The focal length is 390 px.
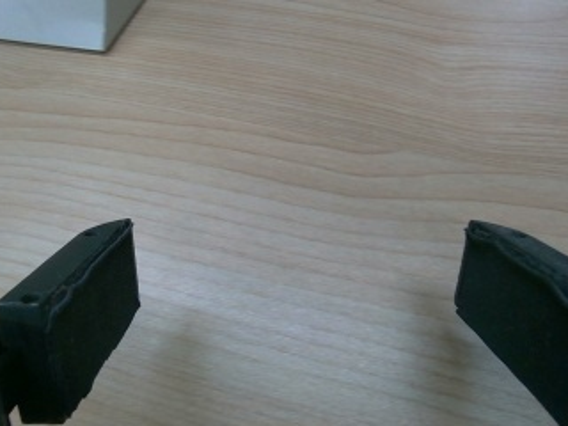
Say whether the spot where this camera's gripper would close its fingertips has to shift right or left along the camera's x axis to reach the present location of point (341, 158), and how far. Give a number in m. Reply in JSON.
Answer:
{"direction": "right", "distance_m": 0.019}

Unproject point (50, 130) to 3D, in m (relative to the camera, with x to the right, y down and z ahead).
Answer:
(-0.097, -0.034, 0.154)

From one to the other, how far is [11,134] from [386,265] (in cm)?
15.7

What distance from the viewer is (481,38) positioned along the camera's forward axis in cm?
17.0

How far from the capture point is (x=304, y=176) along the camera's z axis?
0.458 ft

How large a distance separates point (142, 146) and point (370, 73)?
0.321ft

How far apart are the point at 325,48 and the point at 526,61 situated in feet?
0.269

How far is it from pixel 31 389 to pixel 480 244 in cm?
8.9

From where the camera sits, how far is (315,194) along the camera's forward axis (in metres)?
0.136

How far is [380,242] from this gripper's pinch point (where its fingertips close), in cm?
3.2

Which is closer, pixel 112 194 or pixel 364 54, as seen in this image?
pixel 112 194

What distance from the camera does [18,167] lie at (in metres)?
0.146

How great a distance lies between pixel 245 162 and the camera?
0.144 m

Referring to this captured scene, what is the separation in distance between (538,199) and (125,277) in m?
0.130

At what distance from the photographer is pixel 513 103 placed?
152 mm

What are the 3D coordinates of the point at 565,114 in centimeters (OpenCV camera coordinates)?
(10.4, -3.7, 14.9)

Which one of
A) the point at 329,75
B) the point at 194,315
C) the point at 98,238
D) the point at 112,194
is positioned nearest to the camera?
the point at 98,238

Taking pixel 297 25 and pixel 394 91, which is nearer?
pixel 394 91

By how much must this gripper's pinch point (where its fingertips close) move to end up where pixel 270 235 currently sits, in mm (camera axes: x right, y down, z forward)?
(-7, 1, 16)

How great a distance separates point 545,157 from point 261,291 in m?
0.110

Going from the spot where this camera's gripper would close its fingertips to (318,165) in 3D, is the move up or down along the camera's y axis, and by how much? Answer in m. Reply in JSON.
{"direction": "up", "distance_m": 0.024}

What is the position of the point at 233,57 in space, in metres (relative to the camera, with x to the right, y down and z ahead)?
(-0.023, -0.069, 0.170)

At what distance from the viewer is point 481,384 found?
4.16 inches

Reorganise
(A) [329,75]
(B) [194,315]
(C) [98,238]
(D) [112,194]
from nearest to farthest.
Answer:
(C) [98,238]
(B) [194,315]
(D) [112,194]
(A) [329,75]

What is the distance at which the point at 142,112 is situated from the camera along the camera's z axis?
0.516 ft

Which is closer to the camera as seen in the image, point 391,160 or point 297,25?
point 391,160

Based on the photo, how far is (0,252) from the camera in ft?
0.421
